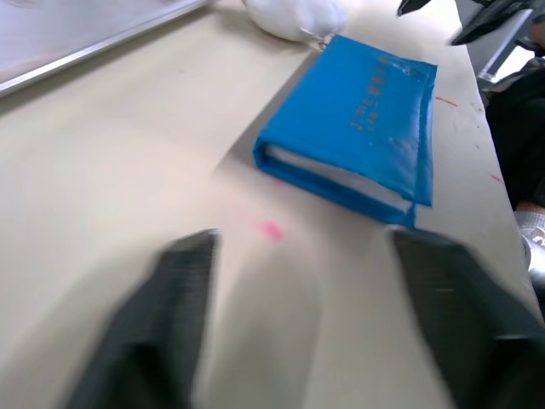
**Question:** What's the straight distance from the pack located at (358, 118) over to the spot at pixel (479, 264)? No need to be exact.
**Answer:** 0.12 m

**Question:** The spot at pixel (310, 282) vs the pack located at (358, 118): is the first one nearer the camera?
**Answer:** yes

**Question:** Is the spot at pixel (479, 264) more than 0.045 m from where the picture was taken?
**Answer:** yes

**Question:** Is the spot at pixel (314, 299) less than 0.08 m out from the lens?
**Answer:** no

**Question:** Is the spot at pixel (192, 203) in front of the spot at pixel (174, 48), as seen from the camera?
**Answer:** yes

**Question:** how far away is the spot at pixel (79, 100) from the camera in this shot
No need to be exact.
**Answer:** 0.16 m

**Question:** What's the distance between the spot at pixel (310, 282) and the spot at pixel (158, 129)? No need to be exact.
**Answer:** 0.10 m

